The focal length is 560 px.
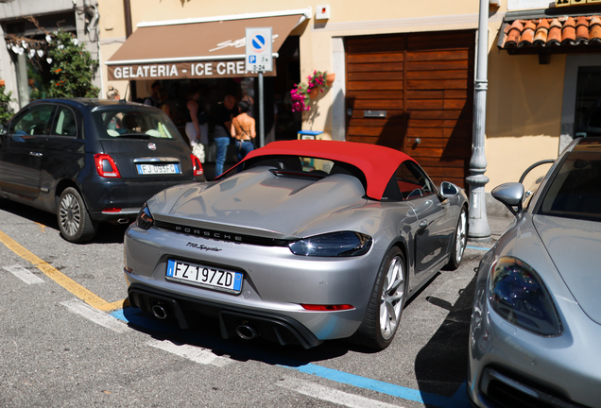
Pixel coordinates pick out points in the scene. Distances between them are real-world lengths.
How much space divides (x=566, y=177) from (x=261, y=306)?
6.80 ft

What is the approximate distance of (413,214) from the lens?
412cm

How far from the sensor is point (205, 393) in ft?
10.00

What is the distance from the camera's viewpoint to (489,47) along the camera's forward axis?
938 cm

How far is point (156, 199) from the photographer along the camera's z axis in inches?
153

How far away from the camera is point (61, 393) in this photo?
9.83 ft

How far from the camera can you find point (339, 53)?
10.8 meters

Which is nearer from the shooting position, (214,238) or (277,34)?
(214,238)

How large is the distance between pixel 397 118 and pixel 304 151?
6.49 metres

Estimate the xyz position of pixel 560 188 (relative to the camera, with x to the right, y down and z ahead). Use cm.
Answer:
(161, -10, 347)

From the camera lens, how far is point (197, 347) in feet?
12.0

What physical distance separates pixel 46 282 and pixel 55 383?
2.07m

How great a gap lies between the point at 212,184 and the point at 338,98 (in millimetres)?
7103

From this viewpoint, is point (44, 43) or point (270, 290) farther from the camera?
point (44, 43)

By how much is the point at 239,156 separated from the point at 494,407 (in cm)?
896

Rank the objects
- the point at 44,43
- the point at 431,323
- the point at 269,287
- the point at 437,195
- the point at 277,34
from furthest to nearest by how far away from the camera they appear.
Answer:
the point at 44,43
the point at 277,34
the point at 437,195
the point at 431,323
the point at 269,287

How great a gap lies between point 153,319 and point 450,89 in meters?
7.48

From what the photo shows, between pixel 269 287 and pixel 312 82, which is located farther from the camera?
pixel 312 82

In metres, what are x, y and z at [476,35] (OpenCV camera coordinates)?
(2.99, -2.86, 9.52)

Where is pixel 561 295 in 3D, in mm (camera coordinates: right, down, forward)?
(1134, 396, 2434)

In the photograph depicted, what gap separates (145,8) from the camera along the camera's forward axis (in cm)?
1291

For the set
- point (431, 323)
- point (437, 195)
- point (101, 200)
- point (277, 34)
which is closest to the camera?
point (431, 323)

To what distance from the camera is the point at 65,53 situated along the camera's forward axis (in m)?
13.6
